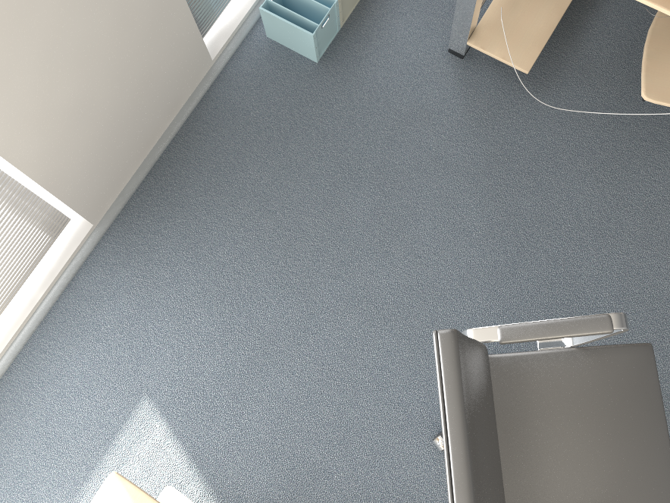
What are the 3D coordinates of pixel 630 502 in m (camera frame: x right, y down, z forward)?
(0.76, 0.65, 1.72)

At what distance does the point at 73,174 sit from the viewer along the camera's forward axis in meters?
2.28

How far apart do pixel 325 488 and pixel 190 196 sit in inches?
46.6

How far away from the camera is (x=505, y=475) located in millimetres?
1807

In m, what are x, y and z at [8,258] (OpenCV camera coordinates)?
(-1.10, 0.02, 2.31)

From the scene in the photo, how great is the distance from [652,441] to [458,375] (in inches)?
30.1

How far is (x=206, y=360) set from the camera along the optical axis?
244cm

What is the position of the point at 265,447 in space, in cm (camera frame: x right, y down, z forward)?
(-24, 68, 235)

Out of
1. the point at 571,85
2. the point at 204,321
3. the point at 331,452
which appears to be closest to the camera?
the point at 331,452

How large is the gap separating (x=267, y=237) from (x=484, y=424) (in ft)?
4.23

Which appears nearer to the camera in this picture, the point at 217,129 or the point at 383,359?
the point at 383,359

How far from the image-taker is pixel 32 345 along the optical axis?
8.18 ft

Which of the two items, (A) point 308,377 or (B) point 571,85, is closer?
(A) point 308,377

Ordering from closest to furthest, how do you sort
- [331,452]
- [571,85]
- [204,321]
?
[331,452] < [204,321] < [571,85]

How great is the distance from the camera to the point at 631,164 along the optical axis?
253cm

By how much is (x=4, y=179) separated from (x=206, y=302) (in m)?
0.79

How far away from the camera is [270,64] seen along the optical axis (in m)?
2.74

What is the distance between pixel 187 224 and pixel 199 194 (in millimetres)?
125

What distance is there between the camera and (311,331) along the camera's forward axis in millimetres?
2443

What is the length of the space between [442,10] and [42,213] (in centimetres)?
174

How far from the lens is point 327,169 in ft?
8.55

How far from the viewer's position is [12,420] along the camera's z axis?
7.96ft

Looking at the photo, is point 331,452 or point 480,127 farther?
point 480,127
